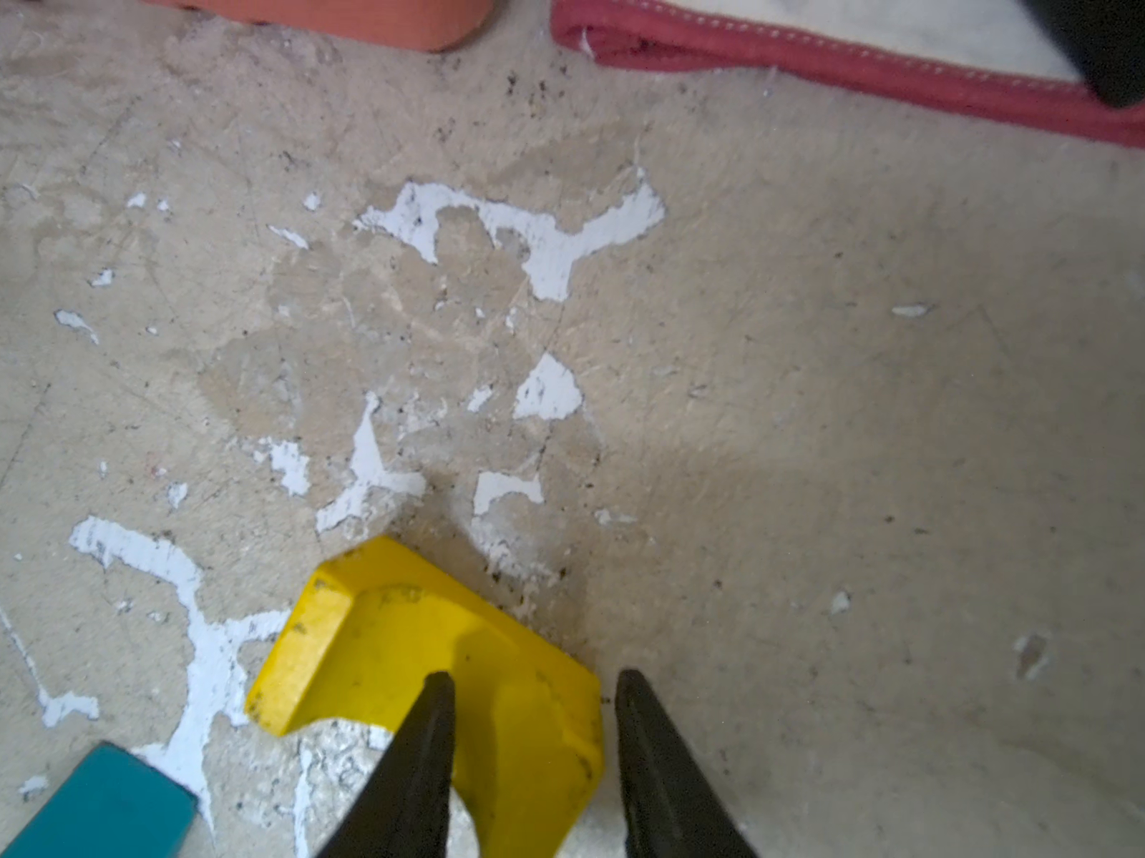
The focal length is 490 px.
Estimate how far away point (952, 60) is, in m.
0.096
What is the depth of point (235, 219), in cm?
11.8
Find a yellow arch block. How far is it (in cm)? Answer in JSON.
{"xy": [384, 623], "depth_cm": 9.1}
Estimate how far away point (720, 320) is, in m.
0.106
